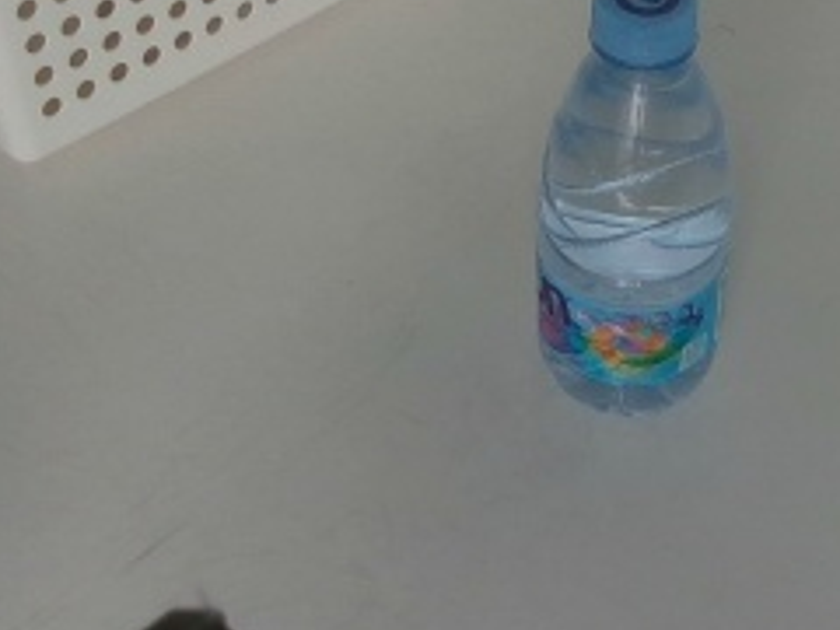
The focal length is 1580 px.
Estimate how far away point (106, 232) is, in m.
0.607
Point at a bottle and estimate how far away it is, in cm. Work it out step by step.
Position in the image: (631, 257)
Edge pixels: (544, 190), (729, 190)
Size in the image = 729 - 544 = 185 px
Real size ≈ 5.7 cm
Depth = focal length × real size / size in the image = 1580 × 5.7 / 185 = 48.7 cm
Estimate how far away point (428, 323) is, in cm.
58.4
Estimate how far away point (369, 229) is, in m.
0.617
